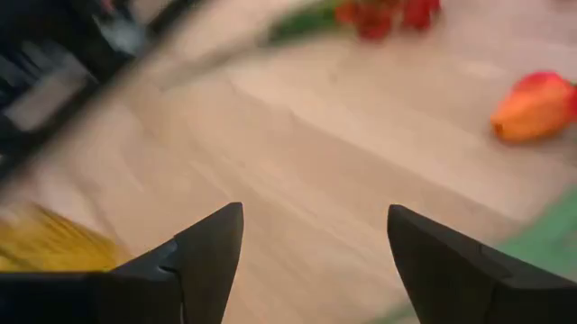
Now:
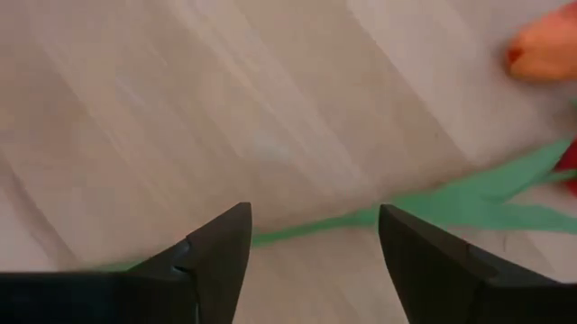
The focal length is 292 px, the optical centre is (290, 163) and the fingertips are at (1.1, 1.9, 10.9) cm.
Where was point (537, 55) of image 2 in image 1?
[511, 121]
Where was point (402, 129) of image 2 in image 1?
[438, 212]
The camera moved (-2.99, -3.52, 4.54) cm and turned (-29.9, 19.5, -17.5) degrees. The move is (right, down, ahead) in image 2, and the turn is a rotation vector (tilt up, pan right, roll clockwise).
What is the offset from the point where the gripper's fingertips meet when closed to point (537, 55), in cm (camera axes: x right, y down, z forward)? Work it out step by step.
Match in image 1: (511, 121)
Lens distortion: small
Without the rotation = (511, 121) rotated by (29.9, -19.5, 17.5) degrees = (428, 23)
Disparity in x = 428 - 537 = -109 px
Pixels from centre = 428 - 290 = 138 px
Depth = (focal length * move right - pixels from centre * move ahead) / disparity = (292 * (-2.99) - 138 * 4.54) / (-109) = (-873.08 - 626.52) / (-109) = -1499.6 / (-109) = 13.8 cm
Right of the camera ≈ 11.8 cm
Down from the camera ≈ -5.2 cm
Offset = (right, down, depth) - fingertips = (11.8, -5.2, 13.8) - (1.1, 1.9, 10.9) = (10.7, -7.1, 2.9) cm
Would the fingertips close on that exact spot? no
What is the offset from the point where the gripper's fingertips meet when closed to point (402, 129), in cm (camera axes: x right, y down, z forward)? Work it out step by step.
Match in image 1: (438, 212)
Lens distortion: small
Without the rotation = (438, 212) rotated by (29.9, -19.5, 17.5) degrees = (332, 84)
Disparity in x = 332 - 402 = -70 px
Pixels from centre = 332 - 290 = 42 px
Depth = (focal length * move right - pixels from centre * move ahead) / disparity = (292 * (-2.99) - 42 * 4.54) / (-70) = (-873.08 - 190.68) / (-70) = -1063.76 / (-70) = 15.2 cm
Right of the camera = (x - centre x) * depth / focal length = (402 - 290) * 15.2 / 292 = 5.8 cm
Down from the camera = (y - centre y) * depth / focal length = (129 - 163) * 15.2 / 292 = -1.8 cm
Offset = (right, down, depth) - fingertips = (5.8, -1.8, 15.2) - (1.1, 1.9, 10.9) = (4.7, -3.7, 4.3) cm
Would the fingertips close on that exact spot? no
